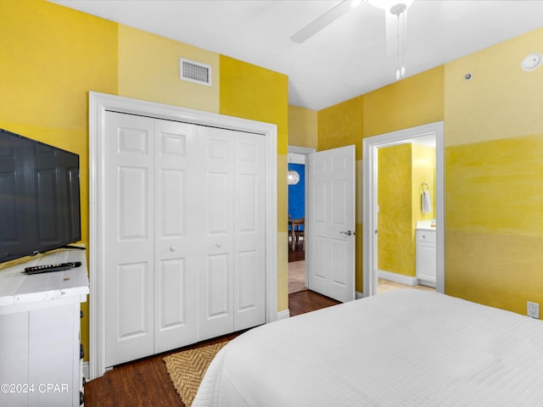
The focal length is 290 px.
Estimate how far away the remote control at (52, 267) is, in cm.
133.2
